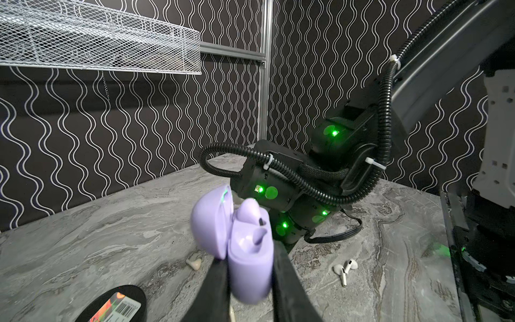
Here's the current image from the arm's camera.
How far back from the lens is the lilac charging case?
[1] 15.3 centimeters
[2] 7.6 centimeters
[2] 7.6 centimeters
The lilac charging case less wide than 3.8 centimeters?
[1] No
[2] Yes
[2] Yes
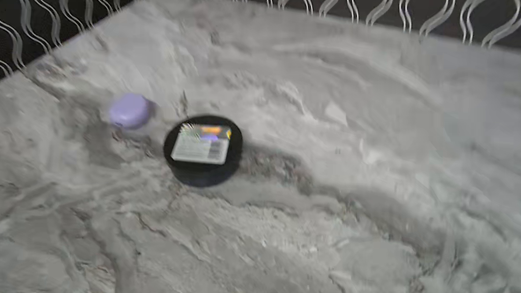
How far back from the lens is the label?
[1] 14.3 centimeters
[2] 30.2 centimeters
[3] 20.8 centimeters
[2] 30.2 centimeters
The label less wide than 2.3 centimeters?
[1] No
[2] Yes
[1] No
